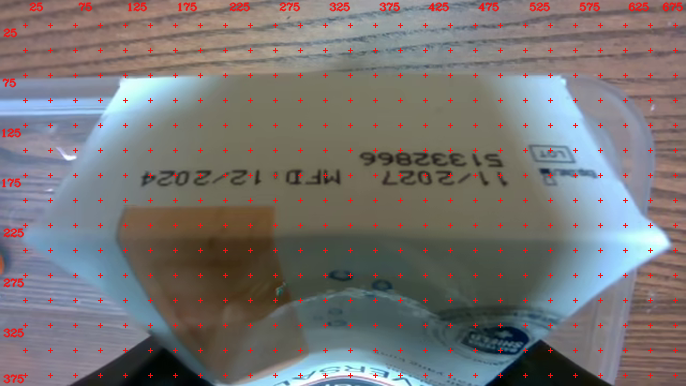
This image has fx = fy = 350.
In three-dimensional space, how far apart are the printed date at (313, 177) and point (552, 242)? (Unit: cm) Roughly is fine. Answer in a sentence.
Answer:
They're about 3 cm apart.
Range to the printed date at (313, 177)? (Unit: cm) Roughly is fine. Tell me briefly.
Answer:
Close to 5 cm.
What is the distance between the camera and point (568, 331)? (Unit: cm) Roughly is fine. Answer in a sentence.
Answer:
It's roughly 19 cm from the lens.
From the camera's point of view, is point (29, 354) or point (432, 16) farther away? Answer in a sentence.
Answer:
Point (29, 354), it's more distant.
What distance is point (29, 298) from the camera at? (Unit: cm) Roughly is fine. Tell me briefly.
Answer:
About 21 cm from the camera.
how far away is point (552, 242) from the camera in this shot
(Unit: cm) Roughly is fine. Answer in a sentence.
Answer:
Point (552, 242) sits about 4 cm away.
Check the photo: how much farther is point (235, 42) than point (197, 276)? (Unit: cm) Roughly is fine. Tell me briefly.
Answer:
Estimated 11 cm.
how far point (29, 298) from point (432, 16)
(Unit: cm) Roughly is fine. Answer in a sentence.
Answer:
That's roughly 27 cm.
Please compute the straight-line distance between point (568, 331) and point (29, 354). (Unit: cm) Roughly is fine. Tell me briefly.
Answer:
Approximately 32 cm.
